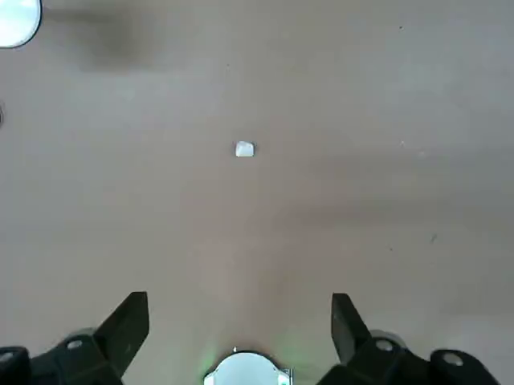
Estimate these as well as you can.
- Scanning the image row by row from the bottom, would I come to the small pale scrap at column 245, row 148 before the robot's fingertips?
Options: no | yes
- no
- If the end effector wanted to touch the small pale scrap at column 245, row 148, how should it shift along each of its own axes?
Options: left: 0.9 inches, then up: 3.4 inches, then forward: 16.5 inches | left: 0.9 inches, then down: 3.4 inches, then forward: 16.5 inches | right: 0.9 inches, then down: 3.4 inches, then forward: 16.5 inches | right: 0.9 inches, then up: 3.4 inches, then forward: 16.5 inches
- left: 0.9 inches, then up: 3.4 inches, then forward: 16.5 inches
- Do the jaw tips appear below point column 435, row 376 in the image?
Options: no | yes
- no
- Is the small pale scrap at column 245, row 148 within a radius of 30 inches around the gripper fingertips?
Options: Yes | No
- Yes
